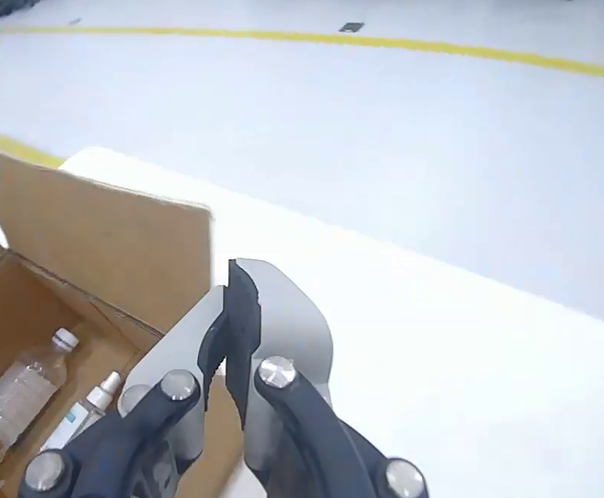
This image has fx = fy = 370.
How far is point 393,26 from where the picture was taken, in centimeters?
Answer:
Its depth is about 220.6 cm.
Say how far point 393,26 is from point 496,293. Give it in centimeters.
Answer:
The distance is about 219.0 cm.
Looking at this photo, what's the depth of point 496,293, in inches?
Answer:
Its depth is about 17.5 in.
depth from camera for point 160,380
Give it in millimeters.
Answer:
About 81 mm from the camera.
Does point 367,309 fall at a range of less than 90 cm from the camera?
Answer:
yep
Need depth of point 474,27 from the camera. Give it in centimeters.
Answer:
I'd estimate 208.9 cm.
